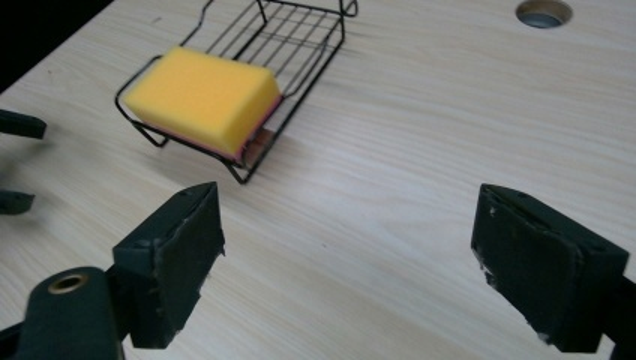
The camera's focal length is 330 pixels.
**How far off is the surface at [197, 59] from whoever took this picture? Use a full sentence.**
The surface at [197, 59] sits 26.9 cm from the camera.

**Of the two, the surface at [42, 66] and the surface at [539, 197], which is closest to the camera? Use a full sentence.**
Between the surface at [42, 66] and the surface at [539, 197], the lens is nearest to the surface at [539, 197].

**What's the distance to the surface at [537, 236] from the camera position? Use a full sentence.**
The distance from the camera to the surface at [537, 236] comes out to 7.0 cm.

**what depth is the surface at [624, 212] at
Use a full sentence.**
From where the picture was taken, the surface at [624, 212] is about 21.7 cm away.

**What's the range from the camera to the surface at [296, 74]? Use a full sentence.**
The distance between the lens and the surface at [296, 74] is 33.6 cm.

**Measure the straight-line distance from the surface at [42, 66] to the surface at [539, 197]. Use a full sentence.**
A string stretched from the surface at [42, 66] to the surface at [539, 197] would measure 58.2 cm.

